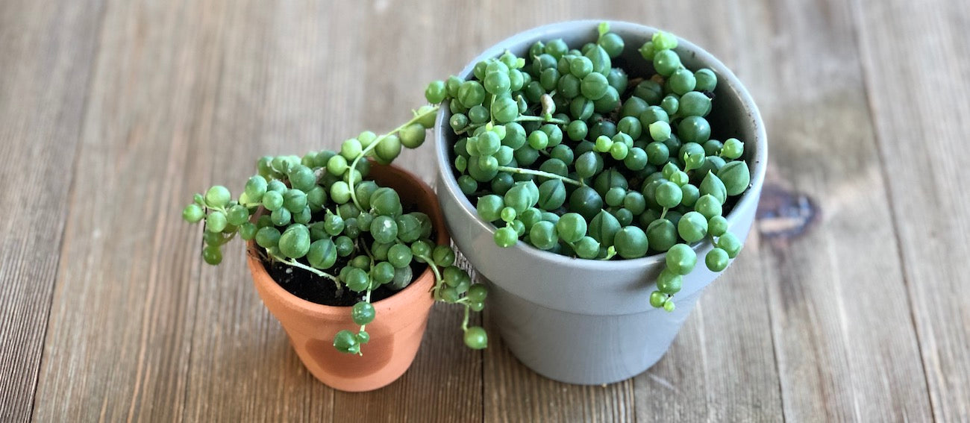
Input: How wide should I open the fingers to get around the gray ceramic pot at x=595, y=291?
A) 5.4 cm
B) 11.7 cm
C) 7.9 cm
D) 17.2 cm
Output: B
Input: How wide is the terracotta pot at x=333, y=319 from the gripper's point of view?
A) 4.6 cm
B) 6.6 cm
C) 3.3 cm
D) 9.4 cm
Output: B
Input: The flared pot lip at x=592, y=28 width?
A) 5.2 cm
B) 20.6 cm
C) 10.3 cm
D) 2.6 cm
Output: C
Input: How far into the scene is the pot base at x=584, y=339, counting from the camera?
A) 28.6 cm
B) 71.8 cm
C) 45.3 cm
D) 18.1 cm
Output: C
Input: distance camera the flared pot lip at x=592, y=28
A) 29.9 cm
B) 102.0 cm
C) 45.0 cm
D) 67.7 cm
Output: C
